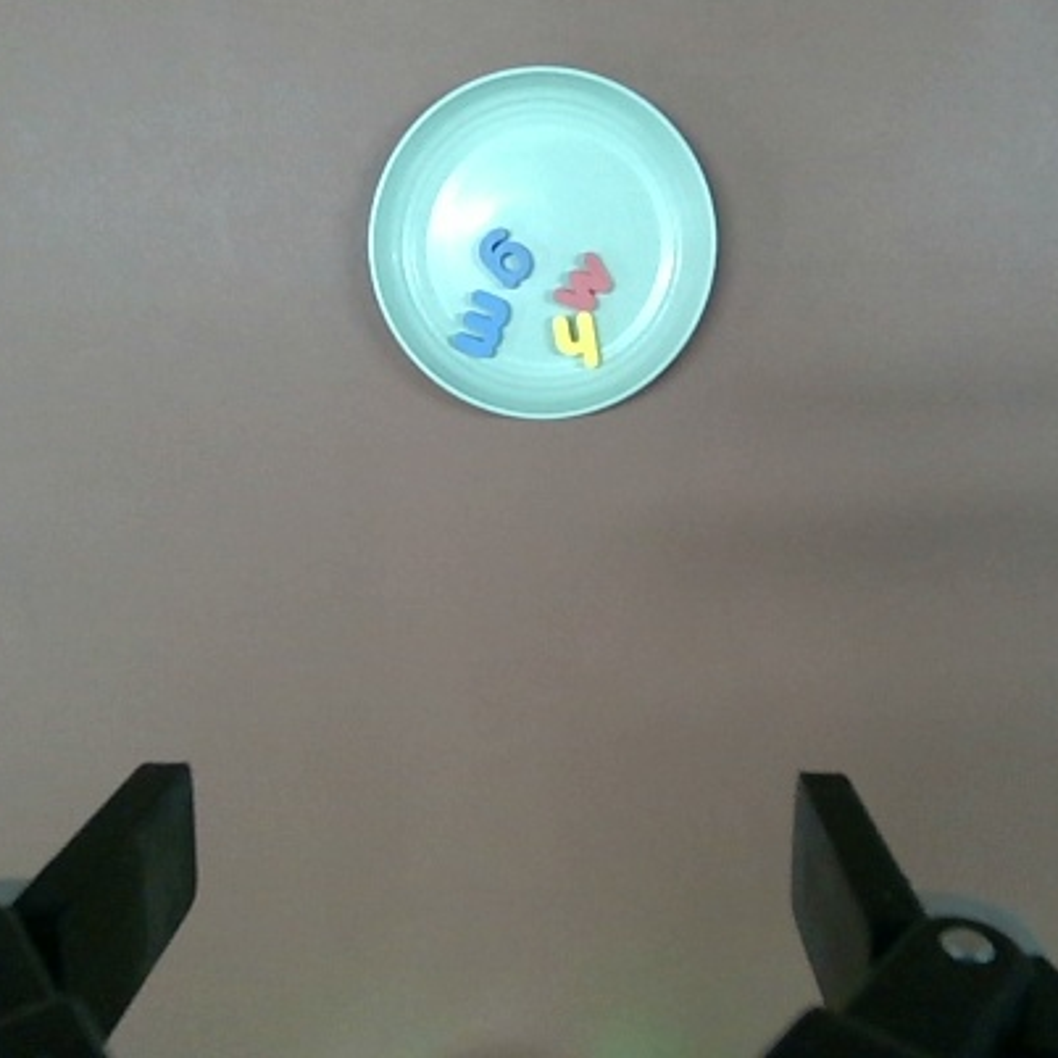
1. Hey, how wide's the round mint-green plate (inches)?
7.8 inches
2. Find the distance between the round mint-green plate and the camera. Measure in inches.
23.4 inches
